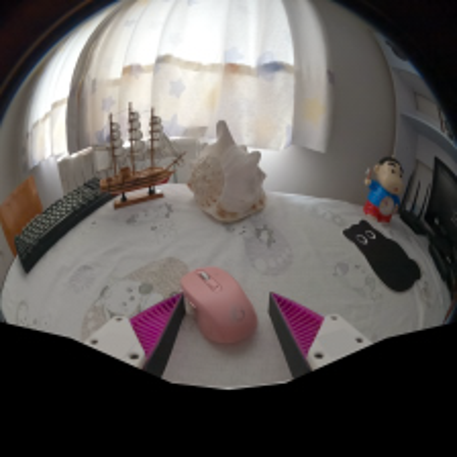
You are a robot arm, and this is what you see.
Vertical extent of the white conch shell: 15 centimeters.
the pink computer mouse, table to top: 4 centimeters.
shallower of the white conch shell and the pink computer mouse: The pink computer mouse.
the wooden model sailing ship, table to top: 20 centimeters.
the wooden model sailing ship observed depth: 34 centimeters.
